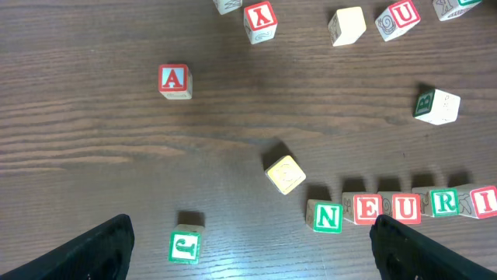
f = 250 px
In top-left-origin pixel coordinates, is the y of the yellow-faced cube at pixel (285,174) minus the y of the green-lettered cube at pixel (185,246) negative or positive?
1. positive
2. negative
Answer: 2
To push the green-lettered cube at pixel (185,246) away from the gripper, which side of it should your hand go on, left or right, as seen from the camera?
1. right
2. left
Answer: 1
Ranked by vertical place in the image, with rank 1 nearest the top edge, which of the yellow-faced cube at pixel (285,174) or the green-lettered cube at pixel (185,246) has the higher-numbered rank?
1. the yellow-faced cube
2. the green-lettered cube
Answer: 2
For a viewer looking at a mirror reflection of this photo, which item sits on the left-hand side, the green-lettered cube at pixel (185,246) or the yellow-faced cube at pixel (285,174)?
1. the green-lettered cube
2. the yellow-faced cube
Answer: 2
